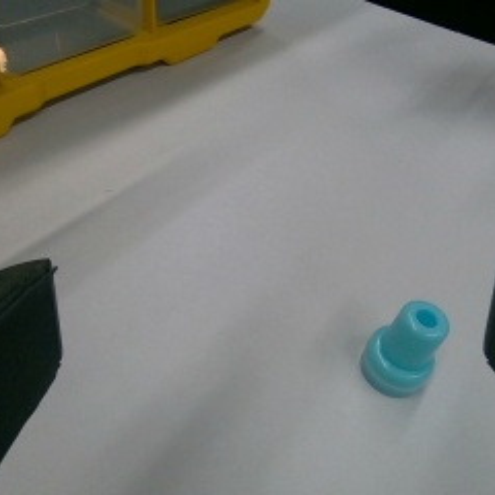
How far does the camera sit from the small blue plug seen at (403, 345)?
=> It's roughly 162 millimetres from the lens.
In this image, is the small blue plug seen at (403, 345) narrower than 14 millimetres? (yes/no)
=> no
